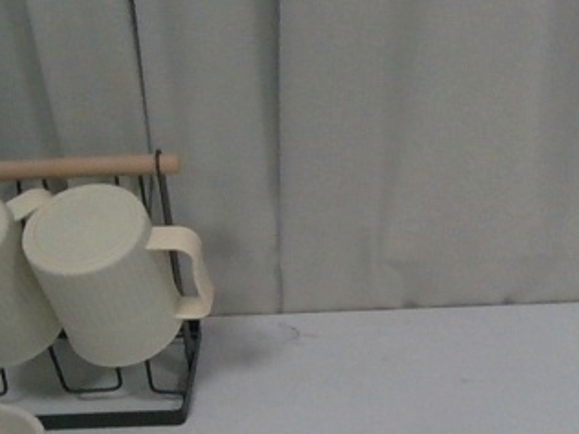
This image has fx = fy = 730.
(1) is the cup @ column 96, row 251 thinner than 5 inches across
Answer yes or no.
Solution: yes
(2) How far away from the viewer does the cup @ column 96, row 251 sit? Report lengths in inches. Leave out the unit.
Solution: 16.5
